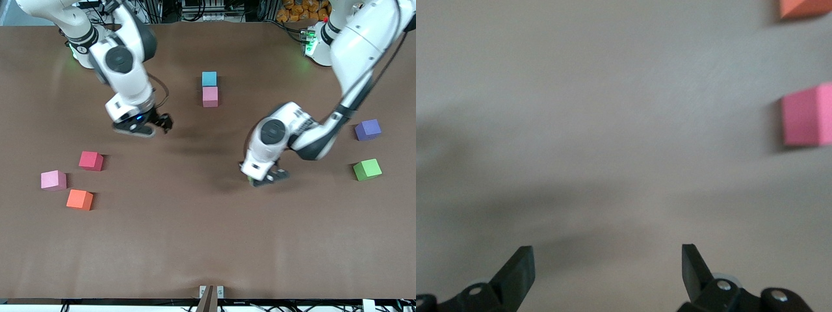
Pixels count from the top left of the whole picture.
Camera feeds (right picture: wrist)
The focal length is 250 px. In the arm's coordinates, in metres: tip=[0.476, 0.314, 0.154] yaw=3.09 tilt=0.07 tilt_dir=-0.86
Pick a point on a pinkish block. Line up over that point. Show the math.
Pinkish block: pixel (808, 116)
Where the gripper would land: (622, 195)
Gap right in the picture: about 0.204 m
Gap up in the picture: about 0.094 m
Picture right, in the arm's axes = (cos(yaw), sin(yaw)) = (cos(3.09), sin(3.09)) = (-0.999, 0.052)
Picture up, in the arm's axes = (-sin(yaw), cos(yaw)) = (-0.052, -0.999)
Move = gap right * picture right + gap up * picture up = 0.204 * (-0.999, 0.052) + 0.094 * (-0.052, -0.999) = (-0.209, -0.083) m
New position = tip + move = (0.476, 0.314) + (-0.209, -0.083) = (0.267, 0.231) m
Distance to move = sqrt((-0.209)^2 + (-0.083)^2) = 0.225 m
Lined up to begin with (within 0.02 m)? 0.225 >= 0.02, so no
